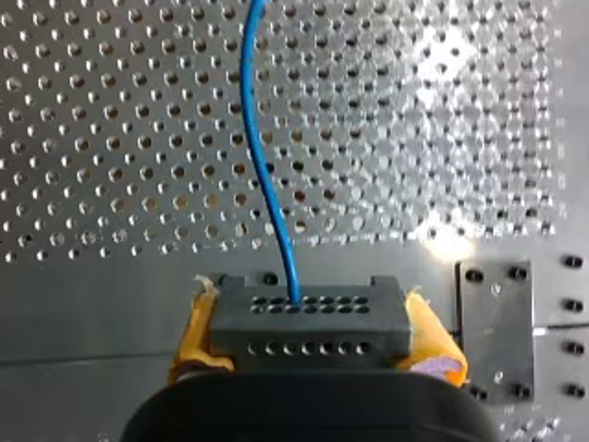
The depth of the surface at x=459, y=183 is 382 mm.
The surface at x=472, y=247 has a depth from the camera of 383 mm.
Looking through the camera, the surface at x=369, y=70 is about 376 mm away.
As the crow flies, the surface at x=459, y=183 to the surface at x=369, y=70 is 98 mm.
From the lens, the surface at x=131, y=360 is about 369 mm away.
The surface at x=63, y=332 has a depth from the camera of 366 mm.
